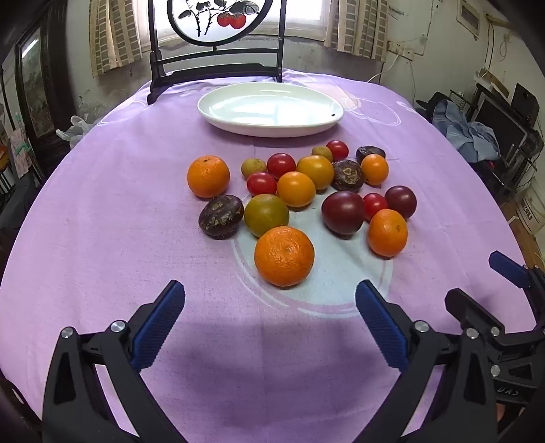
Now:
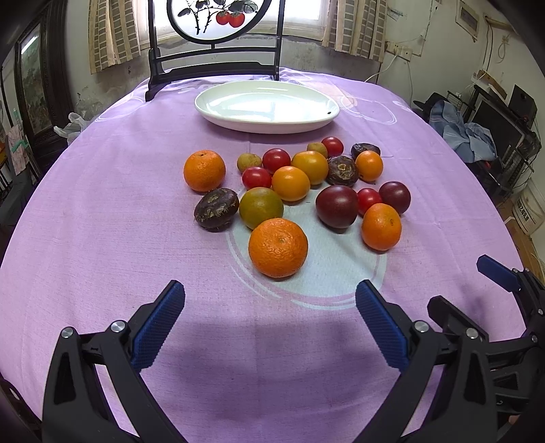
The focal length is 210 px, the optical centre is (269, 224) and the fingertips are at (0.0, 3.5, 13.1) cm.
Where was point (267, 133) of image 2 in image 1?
[271, 137]
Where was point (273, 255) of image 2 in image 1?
[280, 265]
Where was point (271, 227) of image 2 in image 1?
[277, 236]
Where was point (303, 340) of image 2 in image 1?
[310, 349]
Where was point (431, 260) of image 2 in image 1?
[437, 265]
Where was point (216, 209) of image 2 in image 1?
[221, 216]
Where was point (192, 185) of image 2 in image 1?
[197, 192]
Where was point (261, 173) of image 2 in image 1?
[266, 179]
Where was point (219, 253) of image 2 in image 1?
[225, 261]
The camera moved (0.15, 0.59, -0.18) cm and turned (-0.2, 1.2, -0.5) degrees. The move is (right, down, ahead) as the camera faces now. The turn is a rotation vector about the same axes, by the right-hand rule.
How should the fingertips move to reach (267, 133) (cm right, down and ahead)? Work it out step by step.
Same point in image 1: (271, 137)
Lens distortion: small
Without the rotation = (271, 137) rotated by (0.2, -1.2, 0.5) degrees = (267, 136)
Disparity in y = 136 − 133 = 3 px, too small to triangulate
Depth by eye ≈ 26.9 cm
Right of the camera ≈ -0.3 cm
Down from the camera ≈ -12.4 cm
Offset = (right, down, depth) − fingertips = (-0.3, -12.4, 26.9) − (0.0, 3.5, 13.1) = (-0.3, -15.9, 13.8) cm
Would closing now pinch that exact spot? no
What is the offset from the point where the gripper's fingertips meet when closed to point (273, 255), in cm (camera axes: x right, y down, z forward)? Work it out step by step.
Same point in image 1: (280, 265)
Lens distortion: small
Without the rotation = (280, 265) rotated by (0.2, -1.2, 0.5) degrees = (275, 264)
Disparity in y = 264 − 255 = 9 px, too small to triangulate
Depth by eye ≈ 14.0 cm
Right of the camera = (x − centre x) × depth / focal length = (273 − 269) × 14.0 / 210 = 0.3 cm
Down from the camera = (y − centre y) × depth / focal length = (255 − 224) × 14.0 / 210 = 2.1 cm
Offset = (right, down, depth) − fingertips = (0.3, 2.1, 14.0) − (0.0, 3.5, 13.1) = (0.3, -1.4, 0.9) cm
Would closing now pinch that exact spot? maybe
